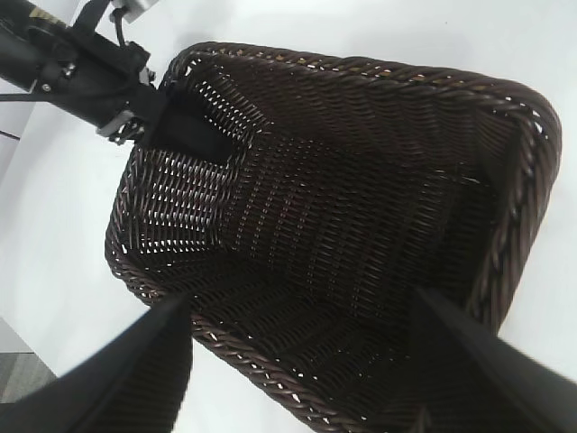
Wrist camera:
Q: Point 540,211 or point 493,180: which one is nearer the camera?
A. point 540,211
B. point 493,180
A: A
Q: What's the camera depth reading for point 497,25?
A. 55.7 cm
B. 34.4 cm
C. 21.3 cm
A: B
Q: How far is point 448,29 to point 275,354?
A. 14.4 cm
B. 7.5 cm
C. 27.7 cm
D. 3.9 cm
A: C
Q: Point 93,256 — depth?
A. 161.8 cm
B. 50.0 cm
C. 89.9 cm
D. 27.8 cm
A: B
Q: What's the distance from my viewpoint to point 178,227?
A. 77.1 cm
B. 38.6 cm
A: B
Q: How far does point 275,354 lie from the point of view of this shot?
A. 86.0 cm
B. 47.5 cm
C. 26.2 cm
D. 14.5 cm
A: C
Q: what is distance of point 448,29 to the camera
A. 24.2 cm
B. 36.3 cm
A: B
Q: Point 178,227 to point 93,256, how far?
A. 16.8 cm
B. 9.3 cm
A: A
